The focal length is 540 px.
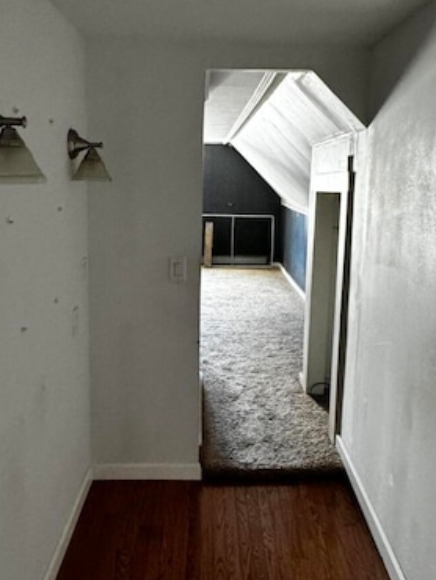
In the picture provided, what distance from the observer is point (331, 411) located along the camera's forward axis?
324cm

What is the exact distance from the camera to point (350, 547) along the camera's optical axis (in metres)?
2.43

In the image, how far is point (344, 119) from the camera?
2801mm

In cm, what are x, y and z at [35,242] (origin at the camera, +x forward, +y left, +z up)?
(181, 61, 17)

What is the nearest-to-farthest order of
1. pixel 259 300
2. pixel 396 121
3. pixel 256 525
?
1. pixel 396 121
2. pixel 256 525
3. pixel 259 300

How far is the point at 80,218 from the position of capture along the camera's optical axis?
98.6 inches

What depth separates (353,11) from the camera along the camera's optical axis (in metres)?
1.92

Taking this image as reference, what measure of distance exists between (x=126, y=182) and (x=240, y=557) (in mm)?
1738

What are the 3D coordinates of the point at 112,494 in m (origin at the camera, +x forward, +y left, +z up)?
(2.78, 0.52, -1.00)

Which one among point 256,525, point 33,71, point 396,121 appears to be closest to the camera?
point 33,71

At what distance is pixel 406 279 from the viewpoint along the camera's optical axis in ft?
6.71

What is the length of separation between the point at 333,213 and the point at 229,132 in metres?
2.92

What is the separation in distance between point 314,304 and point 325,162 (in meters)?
1.06

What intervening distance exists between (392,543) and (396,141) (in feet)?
5.32

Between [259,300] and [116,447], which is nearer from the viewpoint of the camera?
[116,447]

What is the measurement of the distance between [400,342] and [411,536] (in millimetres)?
697

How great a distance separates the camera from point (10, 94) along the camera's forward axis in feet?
5.01

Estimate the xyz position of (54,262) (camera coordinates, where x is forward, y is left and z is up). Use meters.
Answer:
(2.06, 0.62, 0.11)

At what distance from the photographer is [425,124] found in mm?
1843

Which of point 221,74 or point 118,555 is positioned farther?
point 221,74

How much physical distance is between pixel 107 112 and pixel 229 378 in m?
2.39

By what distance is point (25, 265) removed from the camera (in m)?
1.73

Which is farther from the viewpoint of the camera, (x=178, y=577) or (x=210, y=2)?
(x=178, y=577)
